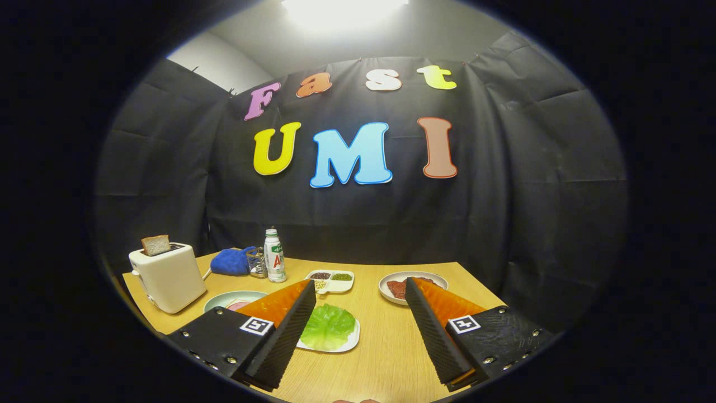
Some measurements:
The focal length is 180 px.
I'd like the distance from the camera to point (373, 228). [centimeters] A rough figure will do.

64 cm

I'd like the distance from the camera to point (314, 249). [centimeters] A rough figure will do.

68 cm

I'd like the distance from the camera to point (226, 190). [centimeters] A rough figure will do.

77 cm

I'd like the distance from the camera to point (453, 240). [centimeters] A rough figure will do.

58 cm

I'd like the distance from the camera to point (362, 261). [centimeters] A rough figure will do.

65 cm

I'd like the distance from the camera to point (423, 202). [centimeters] A rough figure will do.

60 cm

For this image, is point (216, 264) less than 100 cm away from the camera? (Y/N)

Y

